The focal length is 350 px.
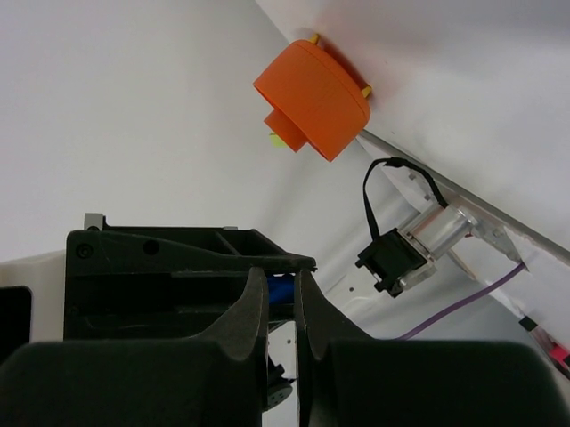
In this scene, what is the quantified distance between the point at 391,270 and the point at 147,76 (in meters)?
0.53

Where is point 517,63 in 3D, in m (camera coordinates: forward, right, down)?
(0.181, 0.119, -0.081)

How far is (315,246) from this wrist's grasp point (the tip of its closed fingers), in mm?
779

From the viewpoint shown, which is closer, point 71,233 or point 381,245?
point 71,233

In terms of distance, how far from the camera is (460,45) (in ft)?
0.69

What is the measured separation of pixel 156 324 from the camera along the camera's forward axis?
0.17 meters

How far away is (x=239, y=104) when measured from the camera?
0.69 m

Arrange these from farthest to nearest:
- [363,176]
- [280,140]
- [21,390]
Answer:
[363,176] → [280,140] → [21,390]

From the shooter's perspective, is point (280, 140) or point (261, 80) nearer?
point (261, 80)

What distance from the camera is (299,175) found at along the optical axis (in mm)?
806

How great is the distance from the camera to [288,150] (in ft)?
2.52

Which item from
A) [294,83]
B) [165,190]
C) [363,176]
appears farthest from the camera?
[363,176]

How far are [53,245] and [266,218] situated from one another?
0.45m

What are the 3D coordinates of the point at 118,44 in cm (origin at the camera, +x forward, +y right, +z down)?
(58.3, -29.0, -29.3)

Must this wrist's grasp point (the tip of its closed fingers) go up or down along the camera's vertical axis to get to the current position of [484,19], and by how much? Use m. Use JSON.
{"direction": "up", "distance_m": 0.122}

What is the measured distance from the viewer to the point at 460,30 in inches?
7.77

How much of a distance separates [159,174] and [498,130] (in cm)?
62.1

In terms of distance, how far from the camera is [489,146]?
286mm

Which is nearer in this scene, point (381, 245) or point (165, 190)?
point (381, 245)

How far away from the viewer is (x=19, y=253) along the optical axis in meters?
0.70

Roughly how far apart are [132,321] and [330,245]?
78.5 cm

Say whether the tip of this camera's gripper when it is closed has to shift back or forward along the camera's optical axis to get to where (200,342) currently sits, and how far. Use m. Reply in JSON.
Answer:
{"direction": "back", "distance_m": 0.108}

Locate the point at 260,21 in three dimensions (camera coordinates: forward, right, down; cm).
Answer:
(62.1, -5.5, -35.0)

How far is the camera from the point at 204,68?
2.097 ft

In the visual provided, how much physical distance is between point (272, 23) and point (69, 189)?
1.609 ft

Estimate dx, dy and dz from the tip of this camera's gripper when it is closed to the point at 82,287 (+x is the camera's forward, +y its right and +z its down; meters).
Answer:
(0.021, -0.100, 0.013)

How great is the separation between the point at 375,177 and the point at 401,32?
63.9 centimetres
